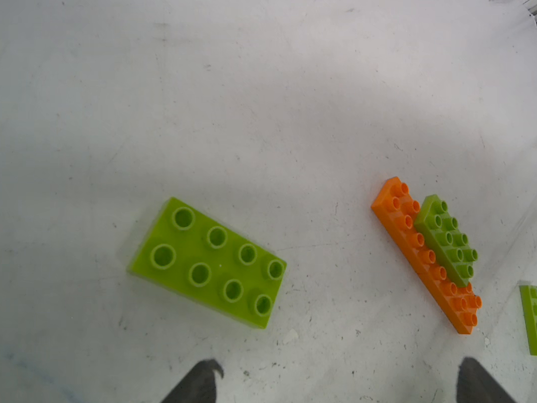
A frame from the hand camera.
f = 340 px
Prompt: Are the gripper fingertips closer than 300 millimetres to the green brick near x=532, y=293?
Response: No

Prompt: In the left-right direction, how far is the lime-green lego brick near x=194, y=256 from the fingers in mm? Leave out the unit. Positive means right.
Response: -53

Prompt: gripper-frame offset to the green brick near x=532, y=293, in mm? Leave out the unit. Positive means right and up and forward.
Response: [227, -176, 207]

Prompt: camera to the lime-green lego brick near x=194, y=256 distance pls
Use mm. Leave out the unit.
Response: 143

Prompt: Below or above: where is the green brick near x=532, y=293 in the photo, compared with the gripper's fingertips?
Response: Above

